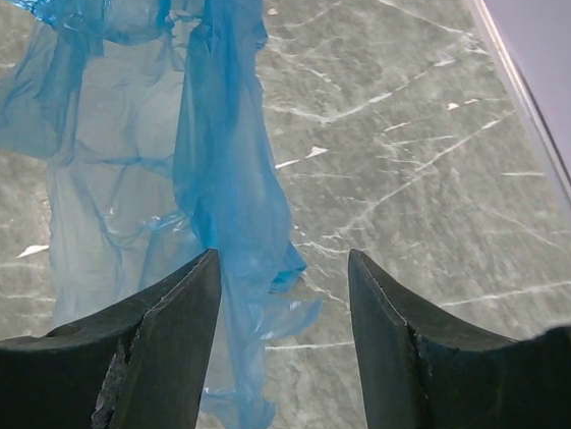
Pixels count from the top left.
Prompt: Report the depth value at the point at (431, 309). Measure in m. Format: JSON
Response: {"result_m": 0.09}

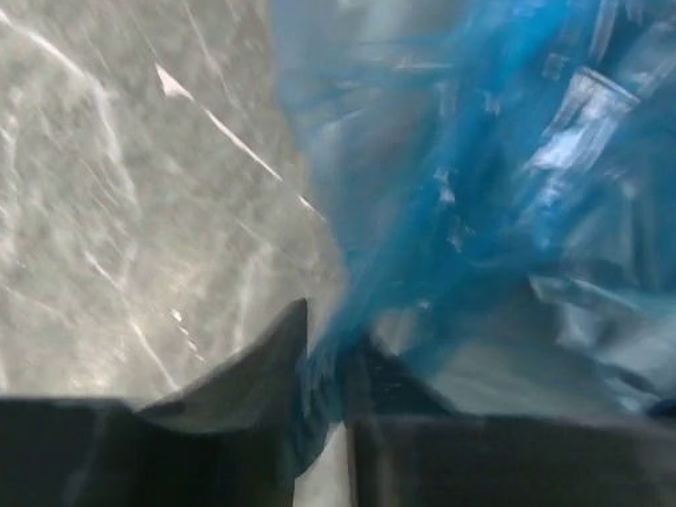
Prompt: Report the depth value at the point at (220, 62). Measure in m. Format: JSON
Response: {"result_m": 0.32}

